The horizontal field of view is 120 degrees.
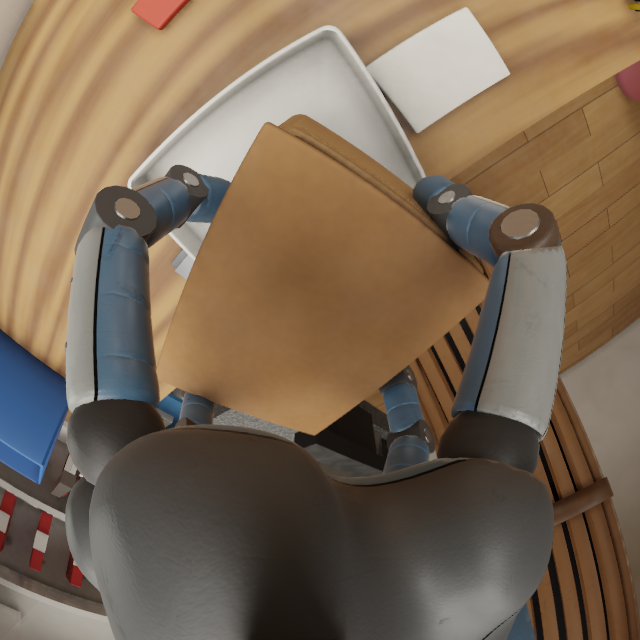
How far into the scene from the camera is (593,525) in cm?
30.8

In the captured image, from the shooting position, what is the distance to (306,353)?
0.494ft

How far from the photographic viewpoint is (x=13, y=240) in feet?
0.82

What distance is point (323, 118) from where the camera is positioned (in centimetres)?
20.6

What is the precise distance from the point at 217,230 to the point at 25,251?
38.9 centimetres

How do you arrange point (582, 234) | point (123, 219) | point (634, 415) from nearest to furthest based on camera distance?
point (123, 219) → point (582, 234) → point (634, 415)

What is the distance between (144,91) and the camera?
178mm

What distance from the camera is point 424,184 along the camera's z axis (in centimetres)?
12.3

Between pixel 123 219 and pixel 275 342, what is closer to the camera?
pixel 123 219

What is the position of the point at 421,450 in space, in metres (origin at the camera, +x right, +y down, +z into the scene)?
(0.052, 0.068, 0.143)

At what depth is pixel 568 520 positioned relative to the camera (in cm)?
35.0

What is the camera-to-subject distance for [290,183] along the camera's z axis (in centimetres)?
9.5

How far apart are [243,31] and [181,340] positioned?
0.763 ft

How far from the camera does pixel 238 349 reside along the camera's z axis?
5.85 inches

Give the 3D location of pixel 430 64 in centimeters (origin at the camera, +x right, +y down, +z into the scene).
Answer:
(8.6, -19.9, 16.8)

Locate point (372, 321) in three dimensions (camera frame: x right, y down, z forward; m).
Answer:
(0.024, 0.001, 0.137)

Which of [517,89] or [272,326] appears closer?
[272,326]

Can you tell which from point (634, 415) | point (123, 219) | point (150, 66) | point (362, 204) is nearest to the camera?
point (123, 219)

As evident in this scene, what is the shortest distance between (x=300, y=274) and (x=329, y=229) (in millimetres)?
22

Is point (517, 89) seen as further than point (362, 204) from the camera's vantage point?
Yes

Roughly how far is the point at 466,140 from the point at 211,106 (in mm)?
211

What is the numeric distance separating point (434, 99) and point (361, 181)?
0.18m
